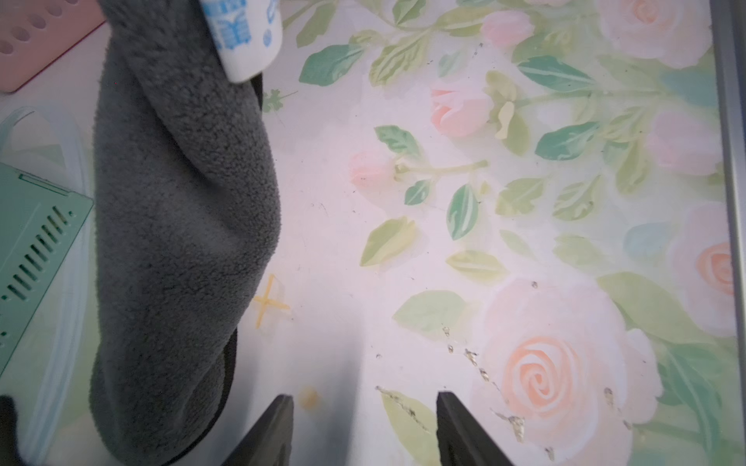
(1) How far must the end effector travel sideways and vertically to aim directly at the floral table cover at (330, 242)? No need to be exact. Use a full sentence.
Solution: You point straight at the floral table cover at (330, 242) after moving 24 mm to the left and 10 mm up.
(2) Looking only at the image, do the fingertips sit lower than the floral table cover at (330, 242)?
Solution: Yes.
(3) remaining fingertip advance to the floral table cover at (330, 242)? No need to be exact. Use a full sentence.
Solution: Measured along the approach axis, the fingertips are short of the floral table cover at (330, 242) by 96 mm.
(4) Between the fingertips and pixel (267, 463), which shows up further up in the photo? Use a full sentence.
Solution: In the photo, the fingertips appear further up.
